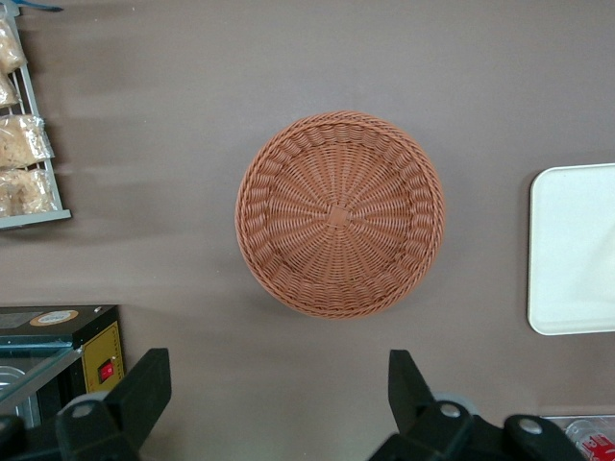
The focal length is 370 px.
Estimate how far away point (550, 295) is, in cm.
58.8
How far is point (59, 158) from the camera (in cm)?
57.4
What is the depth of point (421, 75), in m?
0.54
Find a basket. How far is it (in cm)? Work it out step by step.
Position in the image: (340, 208)
Endpoints: (235, 215), (443, 215)
Size in the image = 443 - 235 = 208 px
Real size: about 28.9 cm
Depth = focal length * real size / size in the image = 370 * 28.9 / 208 = 51.4 cm
